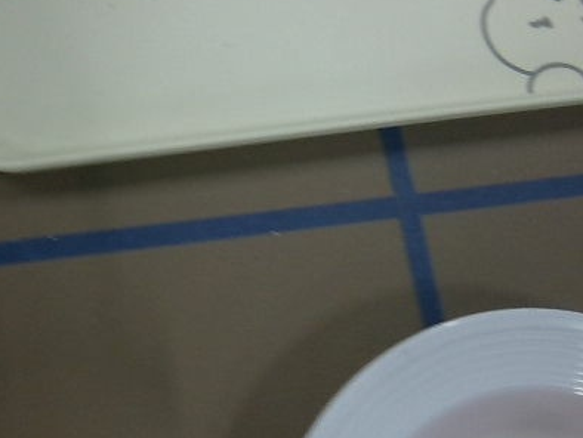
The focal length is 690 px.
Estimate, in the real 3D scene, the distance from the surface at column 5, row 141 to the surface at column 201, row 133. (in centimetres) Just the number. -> 9.0
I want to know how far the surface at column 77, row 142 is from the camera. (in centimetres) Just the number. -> 31.1
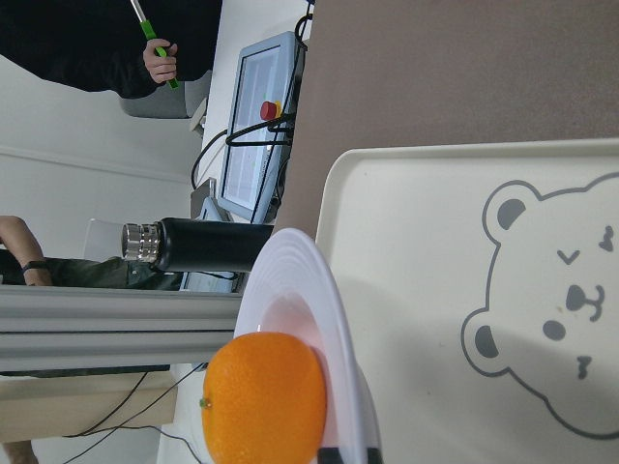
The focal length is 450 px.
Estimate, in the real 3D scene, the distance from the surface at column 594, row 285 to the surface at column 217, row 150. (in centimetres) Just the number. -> 89.6
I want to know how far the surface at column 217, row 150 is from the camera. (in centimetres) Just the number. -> 100.3
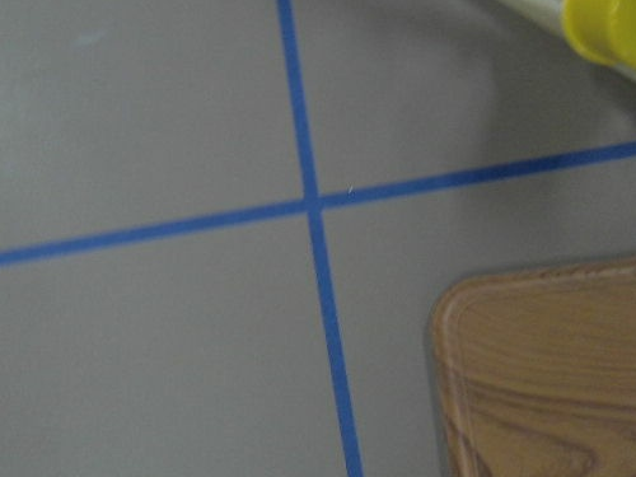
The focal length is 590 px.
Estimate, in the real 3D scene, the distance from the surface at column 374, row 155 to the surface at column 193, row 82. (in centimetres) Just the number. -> 13.8
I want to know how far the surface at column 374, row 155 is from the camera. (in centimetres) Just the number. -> 40.8
